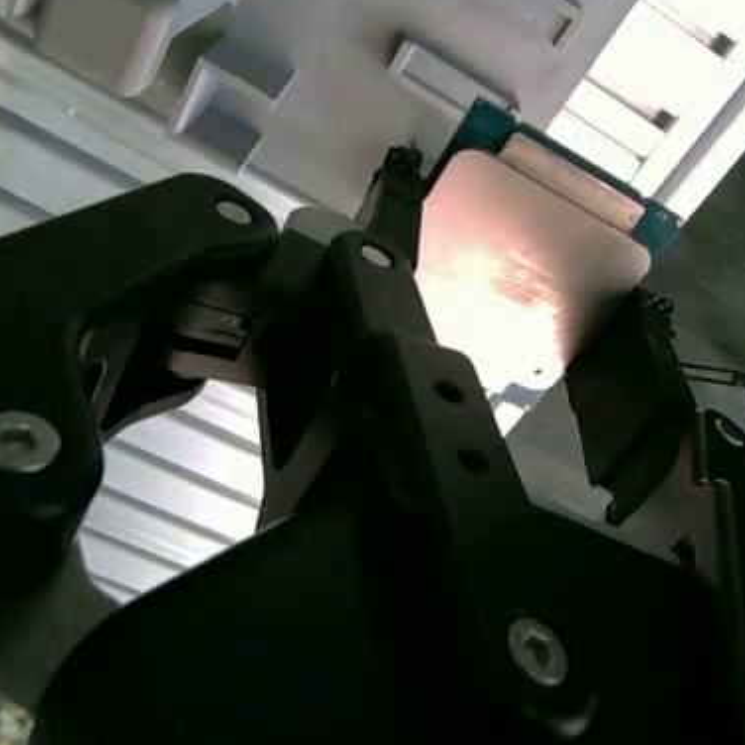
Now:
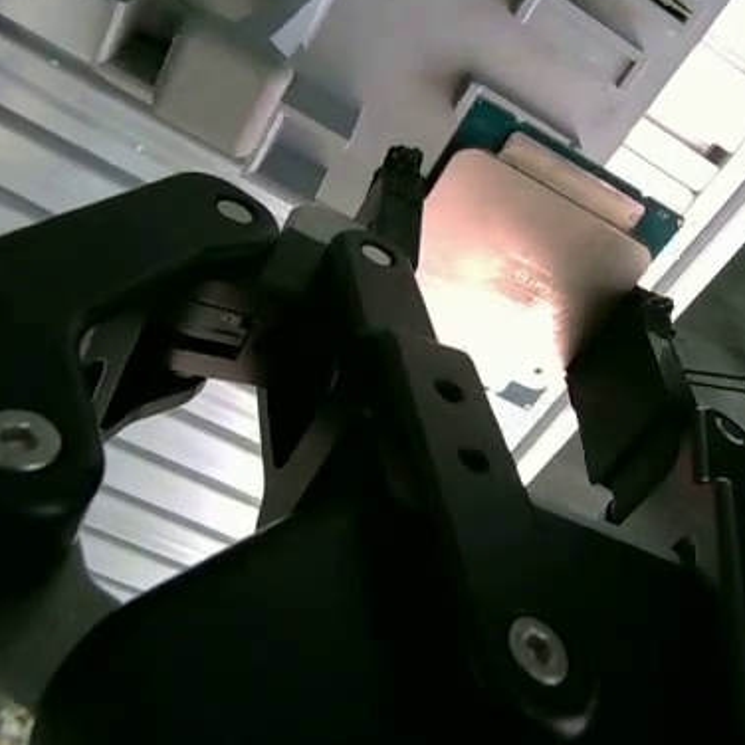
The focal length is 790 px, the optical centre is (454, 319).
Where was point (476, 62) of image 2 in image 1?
[411, 22]
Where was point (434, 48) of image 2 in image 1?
[367, 7]
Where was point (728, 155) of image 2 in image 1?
[674, 119]
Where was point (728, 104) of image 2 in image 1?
[673, 66]
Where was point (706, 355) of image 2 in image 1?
[692, 348]
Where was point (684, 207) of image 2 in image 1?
[631, 175]
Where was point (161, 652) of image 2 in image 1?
on the gripper
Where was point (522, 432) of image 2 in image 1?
hidden
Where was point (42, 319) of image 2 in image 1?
on the gripper
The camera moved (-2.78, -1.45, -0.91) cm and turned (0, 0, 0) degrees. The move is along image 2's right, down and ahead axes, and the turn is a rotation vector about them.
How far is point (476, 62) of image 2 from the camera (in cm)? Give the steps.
In image 1: (411, 22)
Lens distortion: small
With the camera's turn undone = (411, 22) rotated by (0, 0, 0) degrees = (411, 22)
Disparity in x = 411 - 476 = -65 px
Pixels from centre = 411 - 454 = -43 px
Depth = (focal length × move right - pixels from centre × move ahead) / disparity = (790 × (-2.78) - (-43) × (-0.91)) / (-65) = (-2196.2 - 39.13) / (-65) = -2235.33 / (-65) = 34.4 cm
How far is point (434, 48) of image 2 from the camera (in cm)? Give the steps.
In image 1: (367, 7)
Lens distortion: small
With the camera's turn undone = (367, 7) rotated by (0, 0, 0) degrees = (367, 7)
Disparity in x = 367 - 434 = -67 px
Pixels from centre = 367 - 454 = -87 px
Depth = (focal length × move right - pixels from centre × move ahead) / disparity = (790 × (-2.78) - (-87) × (-0.91)) / (-67) = (-2196.2 - 79.17) / (-67) = -2275.37 / (-67) = 34.0 cm
